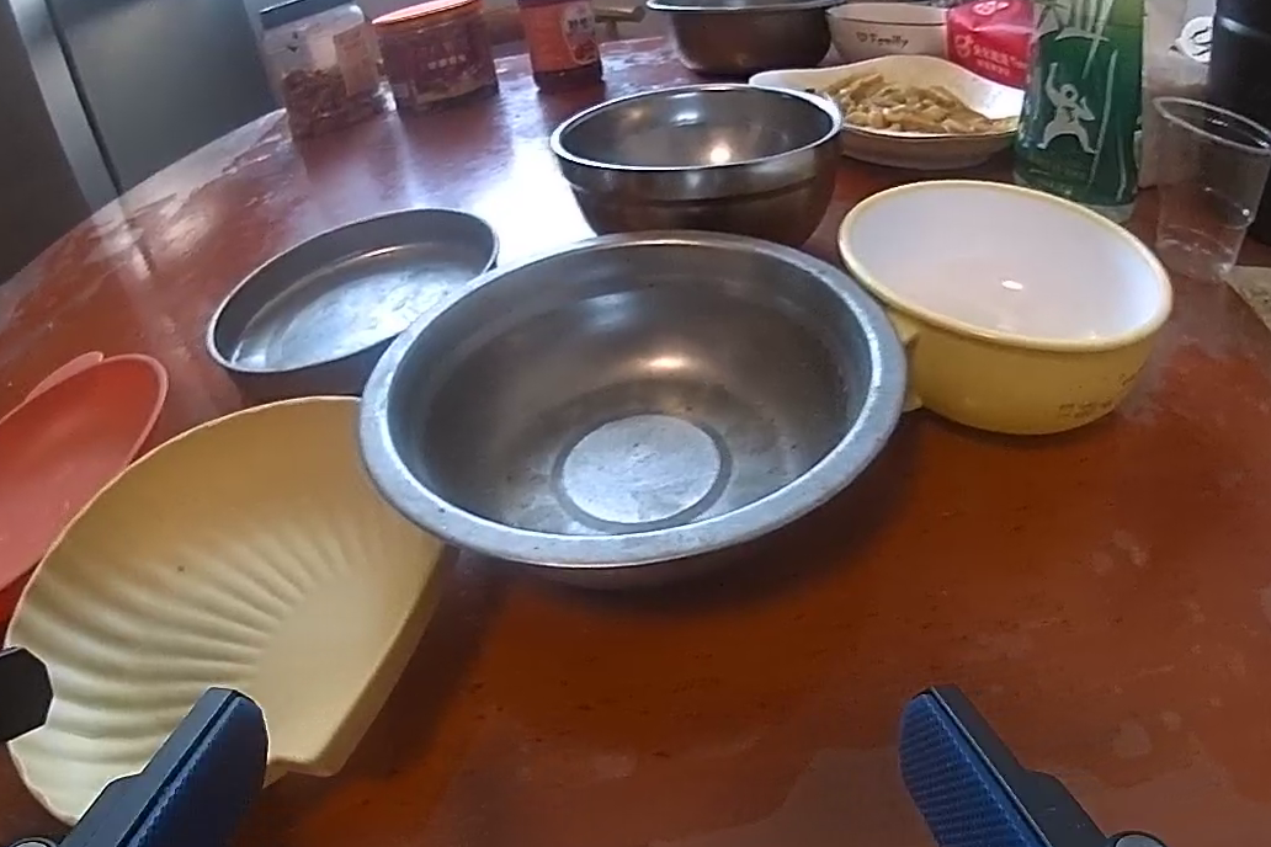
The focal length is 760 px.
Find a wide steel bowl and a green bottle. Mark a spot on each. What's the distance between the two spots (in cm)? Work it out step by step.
Wide steel bowl: at (634, 397), depth ≈ 25.2 cm
Green bottle: at (1084, 3), depth ≈ 23.4 cm
Offset across the image ≈ 27.3 cm
Depth offset = 25.2 − 23.4 = 1.8 cm
Total distance = √(offset across the image² + depth offset²) = √(27.3² + 1.8²) = 27.4 cm
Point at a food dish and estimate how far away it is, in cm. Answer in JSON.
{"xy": [899, 107], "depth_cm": 39.9}
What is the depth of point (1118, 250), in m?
0.21
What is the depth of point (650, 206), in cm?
25.9
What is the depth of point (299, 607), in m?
0.20
